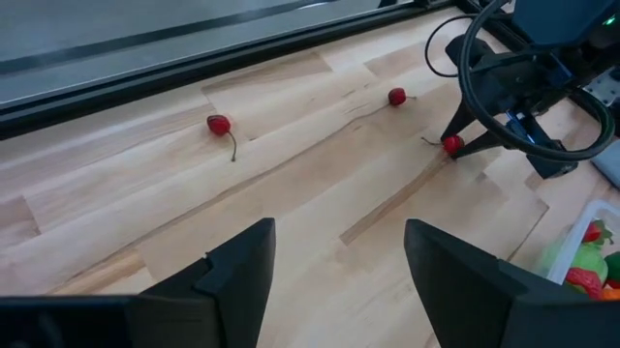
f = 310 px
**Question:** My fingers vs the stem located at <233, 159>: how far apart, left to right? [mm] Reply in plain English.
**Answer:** The sideways correction needed to align the end effector with the stem located at <233, 159> is 89 mm left.

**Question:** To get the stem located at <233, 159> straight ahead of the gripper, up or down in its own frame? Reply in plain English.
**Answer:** In the gripper frame, the vertical direction toward the stem located at <233, 159> is down.

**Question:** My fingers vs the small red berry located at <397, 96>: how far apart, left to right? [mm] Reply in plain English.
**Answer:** The sideways correction needed to align the end effector with the small red berry located at <397, 96> is 100 mm right.

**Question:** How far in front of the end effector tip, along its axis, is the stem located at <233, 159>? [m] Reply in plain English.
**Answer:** The fingertips would draw even with the stem located at <233, 159> after a forward move of 0.202 m.

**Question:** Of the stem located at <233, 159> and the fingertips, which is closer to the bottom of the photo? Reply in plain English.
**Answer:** The fingertips are closer to the bottom edge than the stem located at <233, 159>.

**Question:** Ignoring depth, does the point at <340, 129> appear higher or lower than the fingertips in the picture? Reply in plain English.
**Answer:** In the picture, the point at <340, 129> appears higher than the fingertips.

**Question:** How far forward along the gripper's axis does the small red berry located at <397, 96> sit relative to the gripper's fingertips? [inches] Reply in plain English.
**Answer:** The fingertips would draw even with the small red berry located at <397, 96> after a forward move of 12.8 in.

